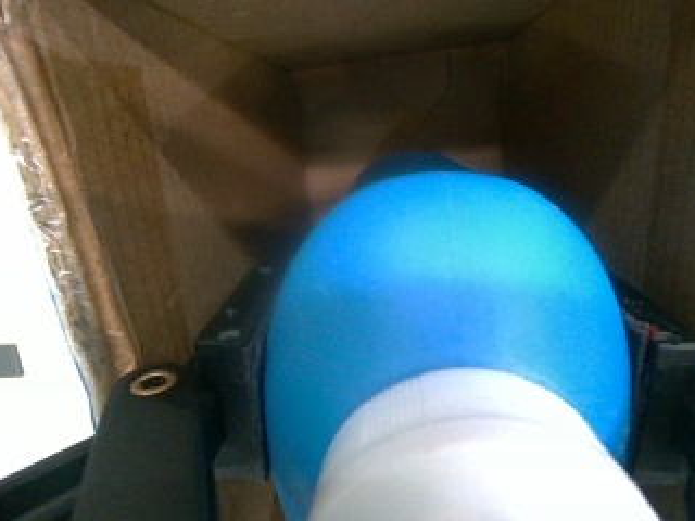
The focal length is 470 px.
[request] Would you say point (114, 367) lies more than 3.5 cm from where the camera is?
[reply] yes
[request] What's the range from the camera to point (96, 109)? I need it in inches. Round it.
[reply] Around 3 in.
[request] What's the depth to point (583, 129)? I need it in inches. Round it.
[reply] It's roughly 5 in from the lens.
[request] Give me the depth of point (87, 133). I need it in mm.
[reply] Around 69 mm.
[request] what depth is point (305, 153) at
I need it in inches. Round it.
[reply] Maybe 8 in.
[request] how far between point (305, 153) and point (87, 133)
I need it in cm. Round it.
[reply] Somewhere around 15 cm.
